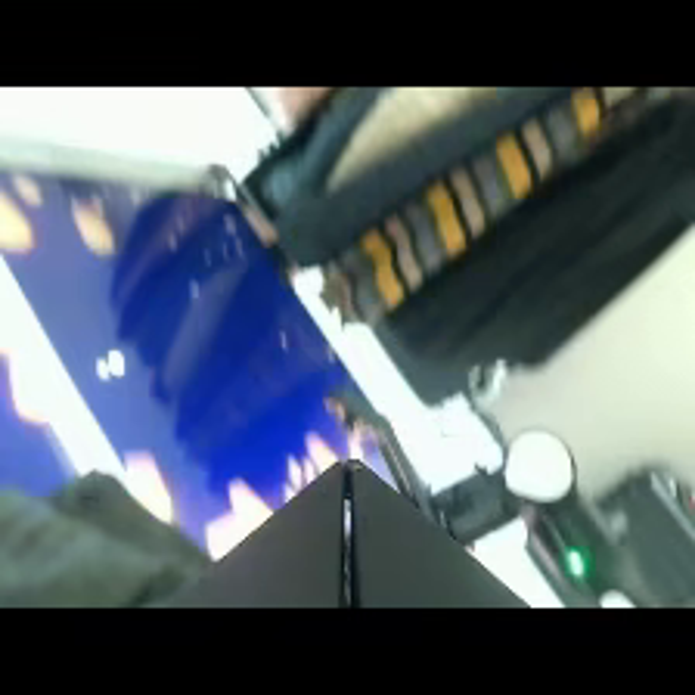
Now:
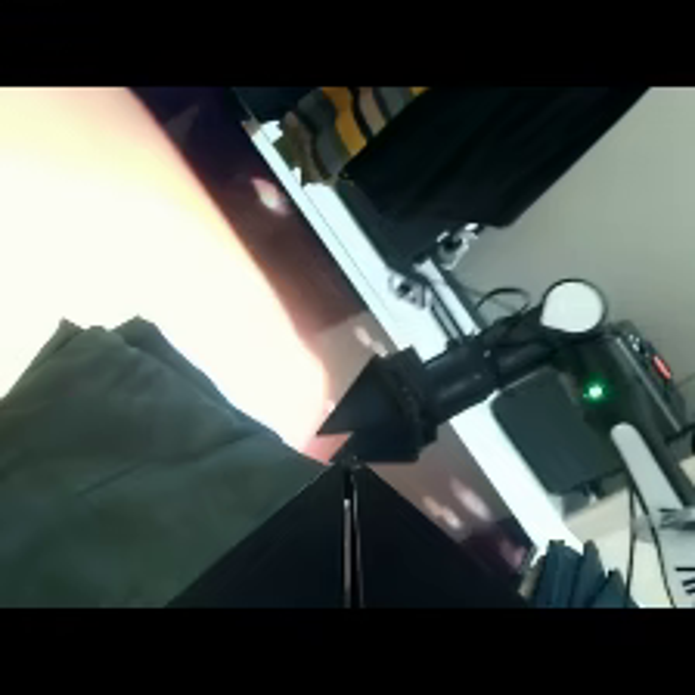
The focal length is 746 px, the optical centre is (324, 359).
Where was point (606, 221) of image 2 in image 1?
[638, 361]
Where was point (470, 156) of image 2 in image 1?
[502, 302]
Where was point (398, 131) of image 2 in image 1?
[434, 279]
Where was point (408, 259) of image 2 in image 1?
[440, 393]
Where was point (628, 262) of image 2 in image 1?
[662, 401]
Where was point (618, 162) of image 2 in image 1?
[648, 304]
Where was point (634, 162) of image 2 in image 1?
[663, 305]
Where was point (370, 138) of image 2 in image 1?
[407, 285]
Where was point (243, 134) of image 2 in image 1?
[287, 285]
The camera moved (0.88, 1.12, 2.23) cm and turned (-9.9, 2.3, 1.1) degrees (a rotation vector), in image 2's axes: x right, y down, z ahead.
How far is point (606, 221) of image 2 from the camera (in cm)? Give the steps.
Same point in image 1: (638, 361)
Lens distortion: small
Without the rotation = (638, 361) rotated by (9.9, -2.3, -1.1) degrees = (606, 226)
Parallax in y = 226 - 221 = 5 px, too small to triangulate
Depth by eye ≈ 212.5 cm
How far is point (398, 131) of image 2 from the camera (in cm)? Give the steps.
Same point in image 1: (434, 279)
Lens distortion: small
Without the rotation = (434, 279) rotated by (9.9, -2.3, -1.1) degrees = (404, 144)
Parallax in y = 144 - 131 = 13 px
Pixels from centre = 144 - 359 = -215 px
Depth = (focal length × move down - pixels from centre × move ahead) / parallax = (746 × 1.12 - (-215) × 2.23) / 13 = (835.52 - (-479.45)) / 13 = 1314.97 / 13 = 101.2 cm
